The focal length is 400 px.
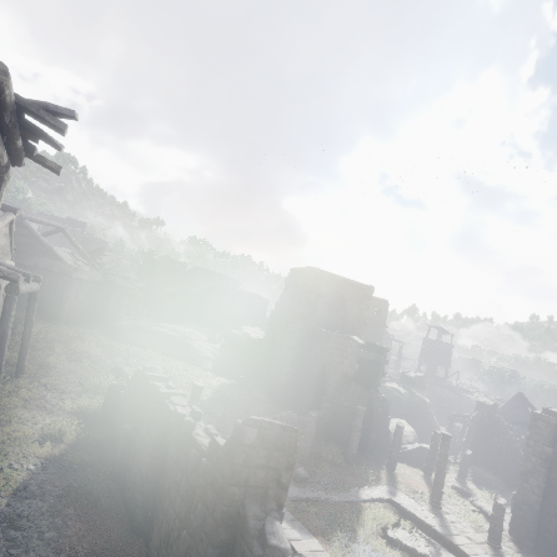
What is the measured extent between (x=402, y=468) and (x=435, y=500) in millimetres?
4426

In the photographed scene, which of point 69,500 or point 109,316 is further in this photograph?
point 109,316

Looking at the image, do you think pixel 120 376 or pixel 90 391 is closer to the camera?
pixel 90 391

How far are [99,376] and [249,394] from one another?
10.7 meters

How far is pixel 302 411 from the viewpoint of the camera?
28968 millimetres

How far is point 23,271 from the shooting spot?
19.0 meters

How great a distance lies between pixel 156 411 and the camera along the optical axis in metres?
13.1

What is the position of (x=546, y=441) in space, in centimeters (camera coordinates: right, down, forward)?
(1373, 836, 2022)

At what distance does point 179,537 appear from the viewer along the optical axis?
9.16 m

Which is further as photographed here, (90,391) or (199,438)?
(90,391)

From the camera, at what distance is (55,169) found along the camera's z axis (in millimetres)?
9542

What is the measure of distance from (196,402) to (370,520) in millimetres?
9820

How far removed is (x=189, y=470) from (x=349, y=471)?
52.2 feet

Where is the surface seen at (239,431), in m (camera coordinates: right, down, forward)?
(-0.72, 2.84, 7.46)

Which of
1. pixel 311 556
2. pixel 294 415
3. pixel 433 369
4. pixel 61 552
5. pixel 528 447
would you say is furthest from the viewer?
pixel 433 369

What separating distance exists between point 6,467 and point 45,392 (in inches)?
285

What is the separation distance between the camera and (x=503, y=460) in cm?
3123

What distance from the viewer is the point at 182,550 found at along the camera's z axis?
7.99 m

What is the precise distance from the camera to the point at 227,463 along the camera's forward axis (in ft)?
24.6

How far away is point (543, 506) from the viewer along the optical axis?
65.5 ft

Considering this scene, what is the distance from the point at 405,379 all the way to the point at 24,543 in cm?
3855

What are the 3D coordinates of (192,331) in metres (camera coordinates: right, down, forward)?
(-7.74, 4.88, 36.69)

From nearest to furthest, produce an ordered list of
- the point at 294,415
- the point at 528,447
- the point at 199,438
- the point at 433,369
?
the point at 199,438 < the point at 528,447 < the point at 294,415 < the point at 433,369
